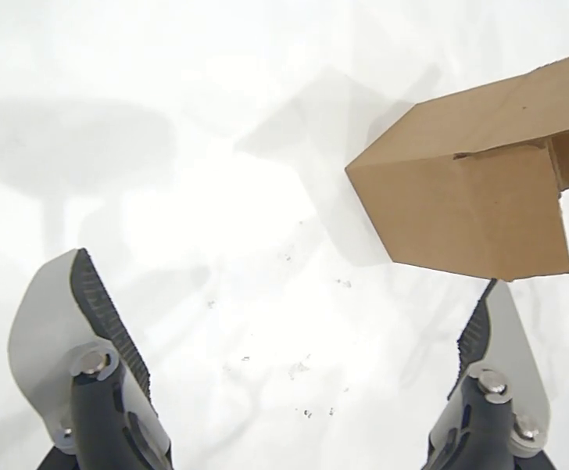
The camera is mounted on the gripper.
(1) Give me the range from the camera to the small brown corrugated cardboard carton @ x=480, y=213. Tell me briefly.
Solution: Close to 18.0 cm.
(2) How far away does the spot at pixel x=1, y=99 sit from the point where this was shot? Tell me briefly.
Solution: About 15.1 cm from the camera.
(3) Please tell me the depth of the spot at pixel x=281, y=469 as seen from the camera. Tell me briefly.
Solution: About 23.5 cm from the camera.
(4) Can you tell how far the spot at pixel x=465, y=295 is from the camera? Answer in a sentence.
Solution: That's 31.5 cm.
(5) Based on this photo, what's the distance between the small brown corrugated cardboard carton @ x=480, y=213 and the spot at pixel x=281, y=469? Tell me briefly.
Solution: Roughly 20.0 cm.
